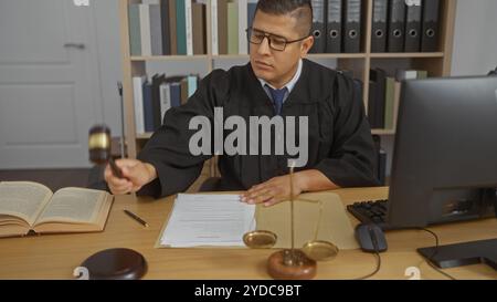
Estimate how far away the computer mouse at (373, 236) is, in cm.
110.2
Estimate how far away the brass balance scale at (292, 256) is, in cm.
98.5
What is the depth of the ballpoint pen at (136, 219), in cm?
128.6
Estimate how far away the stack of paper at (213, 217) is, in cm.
124.8
